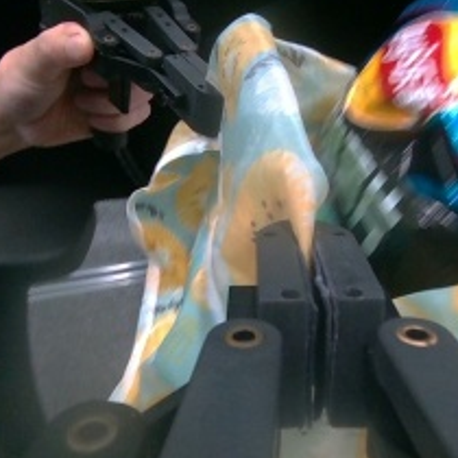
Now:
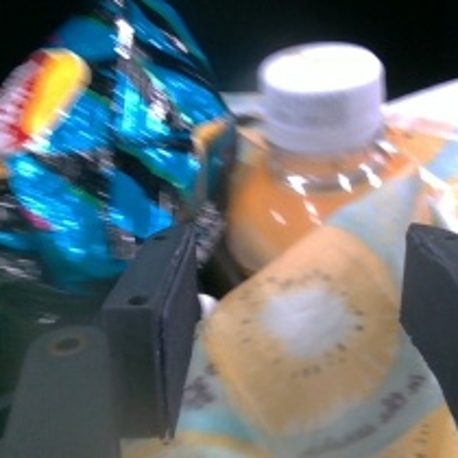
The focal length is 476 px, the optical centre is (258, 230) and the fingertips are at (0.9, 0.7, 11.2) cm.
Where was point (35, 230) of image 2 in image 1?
out of view
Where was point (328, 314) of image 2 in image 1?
out of view
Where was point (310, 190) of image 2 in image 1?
out of view
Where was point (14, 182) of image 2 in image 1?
[450, 137]
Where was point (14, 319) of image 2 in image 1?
[421, 260]
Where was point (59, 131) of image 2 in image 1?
out of view
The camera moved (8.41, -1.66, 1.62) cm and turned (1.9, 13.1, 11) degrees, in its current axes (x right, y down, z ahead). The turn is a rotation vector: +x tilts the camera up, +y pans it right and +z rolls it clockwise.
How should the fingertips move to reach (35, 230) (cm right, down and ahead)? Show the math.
Same point in image 1: out of view, so can't triangulate
Depth ≈ 12.4 cm
Right of the camera = (x - centre x) · depth / focal length = (35 - 258) · 12.4 / 476 = -5.8 cm
Down from the camera = (y - centre y) · depth / focal length = (230 - 230) · 12.4 / 476 = 0.0 cm
From the fingertips = (right, down, depth) - fingertips = (-5.8, 0.0, 12.4) - (0.9, 0.7, 11.2) = (-6.7, -0.7, 1.2) cm
Between the fingers? no
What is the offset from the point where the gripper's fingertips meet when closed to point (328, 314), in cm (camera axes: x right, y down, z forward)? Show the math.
Same point in image 1: out of view, so can't triangulate
Depth ≈ 9.8 cm
Right of the camera = (x - centre x) · depth / focal length = (328 - 258) · 9.8 / 476 = 1.4 cm
Down from the camera = (y - centre y) · depth / focal length = (314 - 230) · 9.8 / 476 = 1.7 cm
From the fingertips = (right, down, depth) - fingertips = (1.4, 1.7, 9.8) - (0.9, 0.7, 11.2) = (0.5, 1.0, -1.4) cm
Between the fingers? yes
